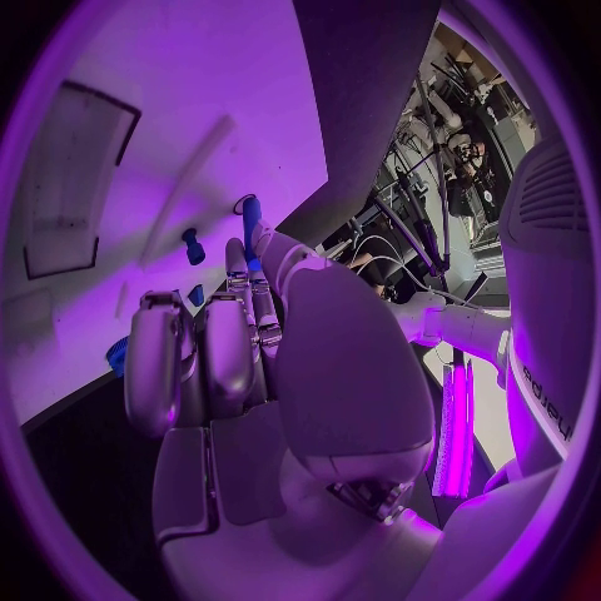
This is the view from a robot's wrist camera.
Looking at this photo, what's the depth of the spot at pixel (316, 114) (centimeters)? Roughly 9.6 cm.
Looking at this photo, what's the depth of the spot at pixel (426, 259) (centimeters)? Roughly 50.3 cm.
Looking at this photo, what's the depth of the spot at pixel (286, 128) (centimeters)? Roughly 9.3 cm.
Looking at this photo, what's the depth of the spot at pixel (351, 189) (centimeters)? Roughly 30.0 cm.
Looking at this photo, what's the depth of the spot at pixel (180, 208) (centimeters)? Roughly 8.6 cm.
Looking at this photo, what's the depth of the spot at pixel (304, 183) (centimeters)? Roughly 17.6 cm.
